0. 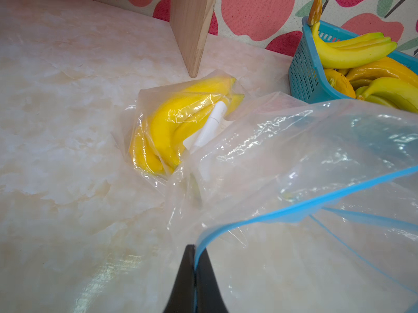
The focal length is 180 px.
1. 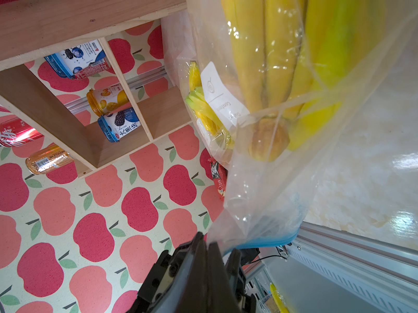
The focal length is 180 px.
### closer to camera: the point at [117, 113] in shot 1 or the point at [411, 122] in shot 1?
point at [411, 122] in shot 1

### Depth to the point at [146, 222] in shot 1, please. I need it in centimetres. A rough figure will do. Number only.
80

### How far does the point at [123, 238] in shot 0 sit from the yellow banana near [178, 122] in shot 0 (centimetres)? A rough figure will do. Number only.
14

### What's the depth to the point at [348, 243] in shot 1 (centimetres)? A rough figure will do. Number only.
31

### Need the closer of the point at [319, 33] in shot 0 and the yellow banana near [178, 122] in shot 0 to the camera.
yellow banana near [178, 122] in shot 0

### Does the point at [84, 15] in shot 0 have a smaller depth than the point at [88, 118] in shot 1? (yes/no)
Yes

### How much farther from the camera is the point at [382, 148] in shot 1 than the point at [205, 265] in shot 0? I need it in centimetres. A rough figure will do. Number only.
12

